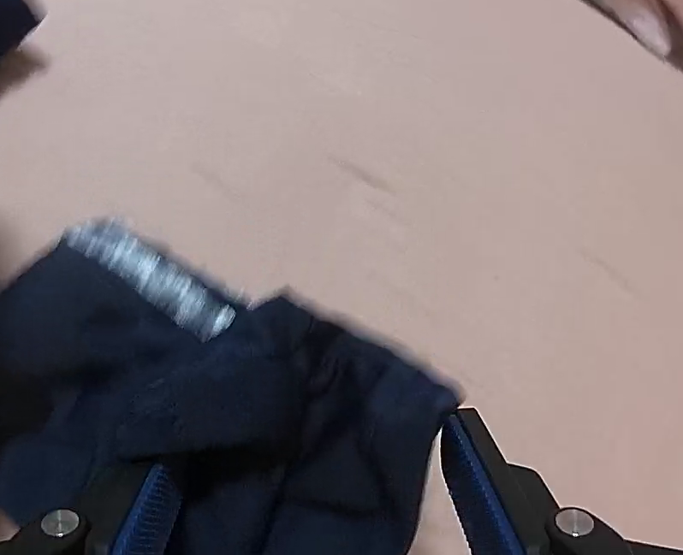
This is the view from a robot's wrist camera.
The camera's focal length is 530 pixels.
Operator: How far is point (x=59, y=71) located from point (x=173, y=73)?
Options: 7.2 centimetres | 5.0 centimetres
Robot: 7.2 centimetres
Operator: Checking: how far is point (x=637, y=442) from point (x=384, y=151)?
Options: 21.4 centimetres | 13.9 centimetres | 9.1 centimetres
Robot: 21.4 centimetres
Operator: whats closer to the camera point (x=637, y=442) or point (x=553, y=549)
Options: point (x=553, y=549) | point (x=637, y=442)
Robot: point (x=553, y=549)
